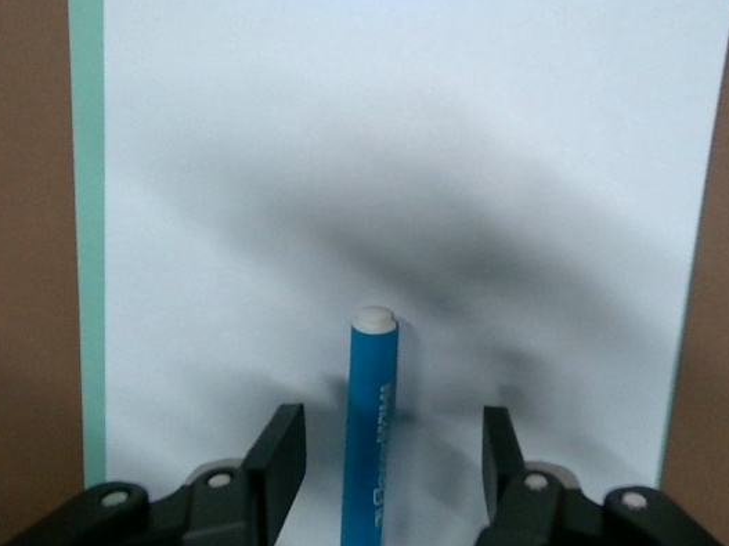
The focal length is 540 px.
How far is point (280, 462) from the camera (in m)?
0.13
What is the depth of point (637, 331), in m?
0.19
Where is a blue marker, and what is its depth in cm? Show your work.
Location: (368, 440)
Edge pixels: (344, 437), (387, 440)
Apparent size = √((387 − 344)² + (440 − 437)²) = 43 px
True size ≈ 1.6 cm
Distance from the camera = focal length × true size / apparent size = 540 × 1.6 / 43 = 20.1 cm
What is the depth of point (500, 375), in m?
0.19
